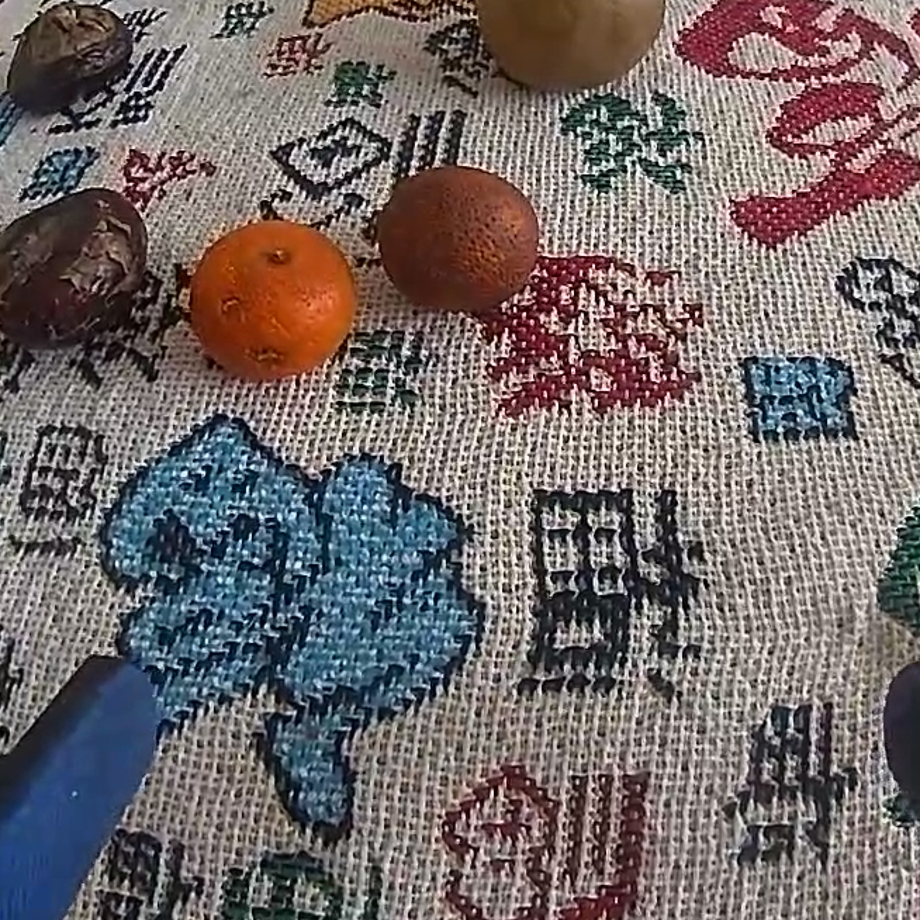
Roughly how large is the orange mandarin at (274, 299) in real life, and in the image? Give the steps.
True size ≈ 3.2 cm
Endpoints: (274, 218), (274, 380)
Size in pixels = 380 - 218 = 162 px
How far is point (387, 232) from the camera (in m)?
0.168
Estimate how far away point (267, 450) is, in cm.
16.4
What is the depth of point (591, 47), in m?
0.199
